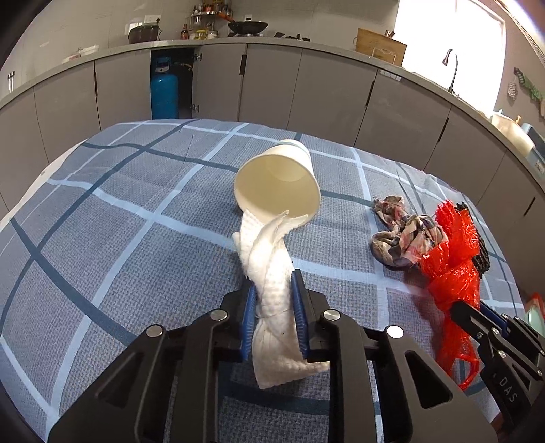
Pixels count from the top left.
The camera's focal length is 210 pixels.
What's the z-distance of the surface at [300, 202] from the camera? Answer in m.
Somewhere near 0.170 m.
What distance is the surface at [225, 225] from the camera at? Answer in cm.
The camera is 18.1 cm from the surface at [225, 225].
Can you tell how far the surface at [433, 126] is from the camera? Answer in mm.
I'd say 747 mm.
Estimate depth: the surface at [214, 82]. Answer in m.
I'd estimate 1.237 m.
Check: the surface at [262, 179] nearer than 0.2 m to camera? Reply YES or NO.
YES
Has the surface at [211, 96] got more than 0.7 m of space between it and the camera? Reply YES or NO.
YES
